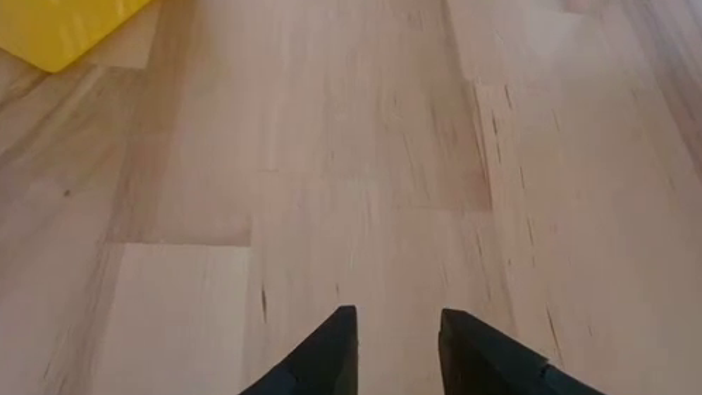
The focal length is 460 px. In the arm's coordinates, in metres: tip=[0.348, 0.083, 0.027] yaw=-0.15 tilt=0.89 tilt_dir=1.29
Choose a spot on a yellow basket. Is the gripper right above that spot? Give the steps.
Yellow basket: at (45, 23)
Where the gripper would land: (371, 367)
Gap right in the image ≈ -0.118 m
Gap up in the image ≈ 0.103 m
Image right, in the arm's axes = (cos(yaw), sin(yaw)) = (cos(-0.15), sin(-0.15)) = (0.989, -0.149)
Image up, in the arm's axes = (-sin(yaw), cos(yaw)) = (0.149, 0.989)
Move = gap right * image right + gap up * image up = -0.118 * (0.989, -0.149) + 0.103 * (0.149, 0.989) = (-0.101, 0.119) m
New position = tip + move = (0.348, 0.083) + (-0.101, 0.119) = (0.247, 0.202) m
Distance to move = sqrt((-0.101)^2 + 0.119^2) = 0.156 m
Lined up (within 0.02 m)? 0.156 >= 0.02, so no
